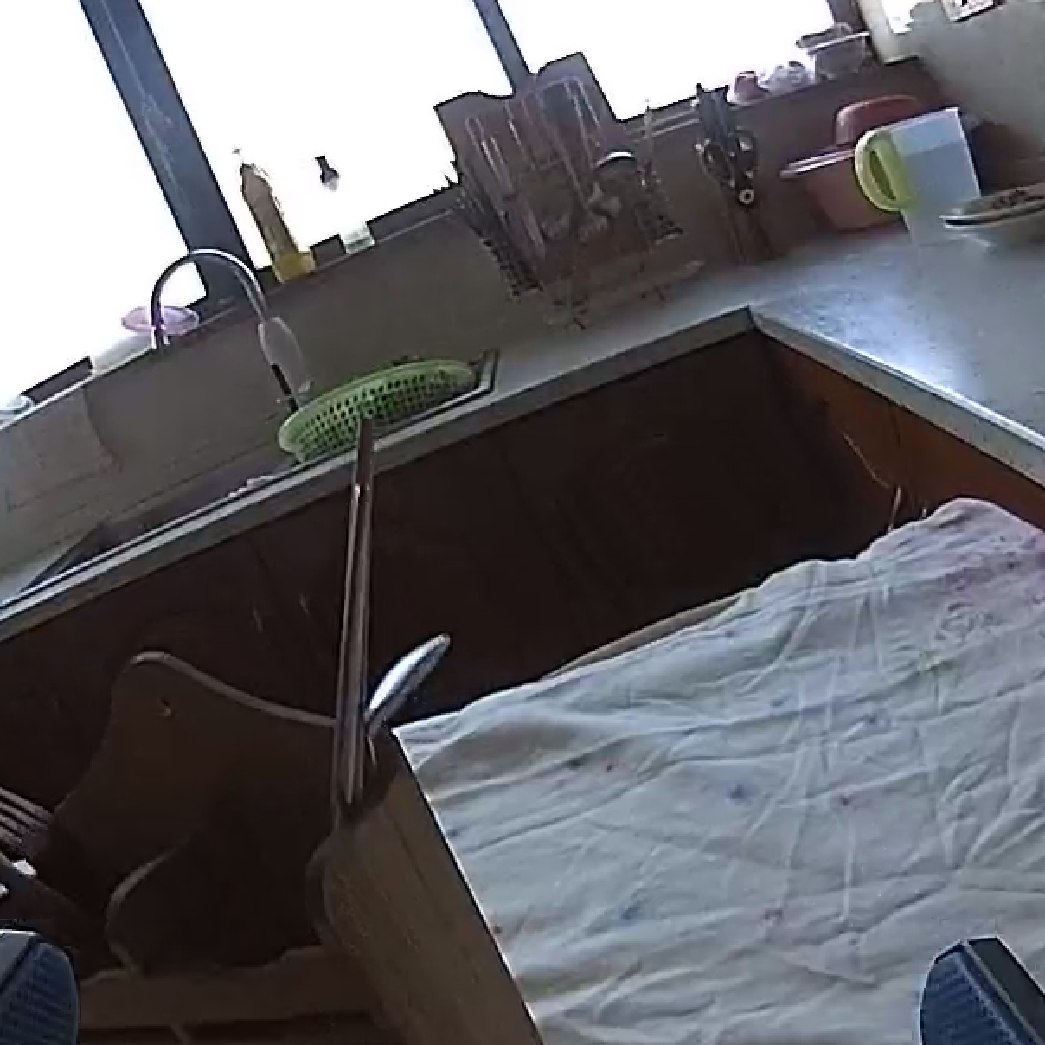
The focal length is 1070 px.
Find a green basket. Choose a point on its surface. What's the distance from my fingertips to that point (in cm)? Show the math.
Where the fingertips would meet: at (500, 933), depth ≈ 12.9 cm
Green basket: at (310, 431), depth ≈ 145.0 cm
Forward = object depth − fingertip depth = 145.0 − 12.9 = 132.1 cm
Right of the fingertips ≈ -25.2 cm
Down from the fingertips ≈ -32.5 cm
Straight-line distance = √(forward² + right² + down²) = √(132.1² + (-25.2)² + (-32.5)²) = 138.4 cm
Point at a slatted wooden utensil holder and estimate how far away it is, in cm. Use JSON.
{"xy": [310, 1018], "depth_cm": 27.4}
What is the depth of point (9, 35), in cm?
176.2
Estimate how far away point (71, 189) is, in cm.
188.8
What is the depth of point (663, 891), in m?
0.41
